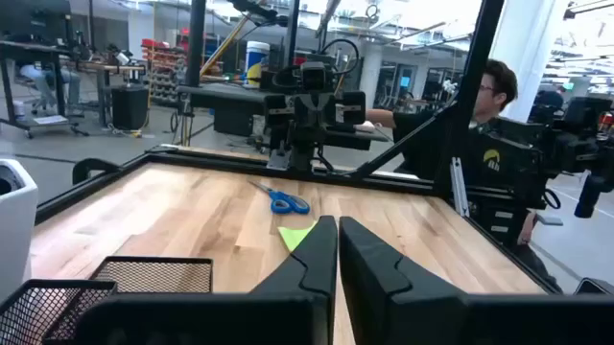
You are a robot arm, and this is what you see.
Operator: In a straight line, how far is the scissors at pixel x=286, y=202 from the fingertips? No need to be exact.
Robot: Estimated at 39 cm.
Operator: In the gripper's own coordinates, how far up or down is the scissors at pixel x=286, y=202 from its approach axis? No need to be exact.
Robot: You'd move 15 cm down.
